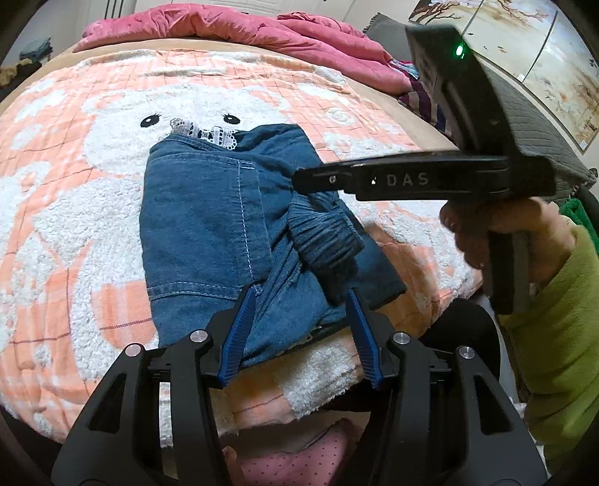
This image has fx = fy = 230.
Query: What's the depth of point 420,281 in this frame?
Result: approx. 22.4 cm
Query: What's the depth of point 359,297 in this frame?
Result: approx. 10.3 cm
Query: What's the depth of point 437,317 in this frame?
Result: approx. 22.3 cm
